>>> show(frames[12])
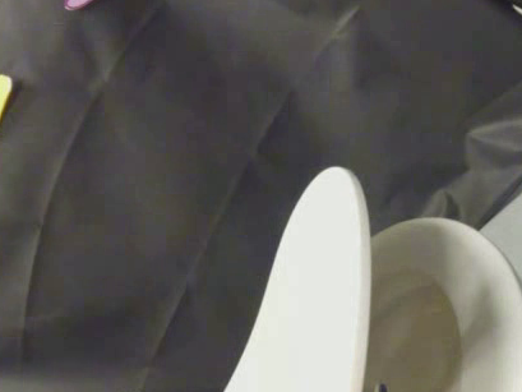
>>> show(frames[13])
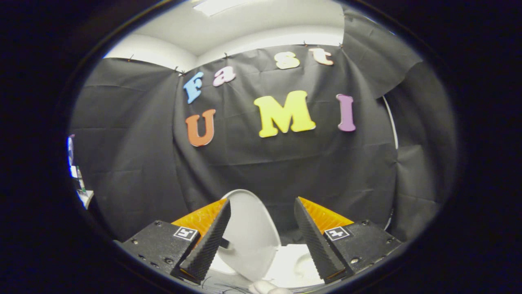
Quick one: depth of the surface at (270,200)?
Roughly 37.0 in from the viewpoint.
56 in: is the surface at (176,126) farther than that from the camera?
No.
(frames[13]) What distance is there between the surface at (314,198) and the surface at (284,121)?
Roughly 26.6 in in a straight line.
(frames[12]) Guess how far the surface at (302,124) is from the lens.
Approximately 35.3 in.
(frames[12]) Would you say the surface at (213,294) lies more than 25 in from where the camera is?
Yes.
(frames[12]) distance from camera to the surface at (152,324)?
Estimated at 40.0 in.
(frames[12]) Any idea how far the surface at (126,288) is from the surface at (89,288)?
Straight line: 4.2 in.
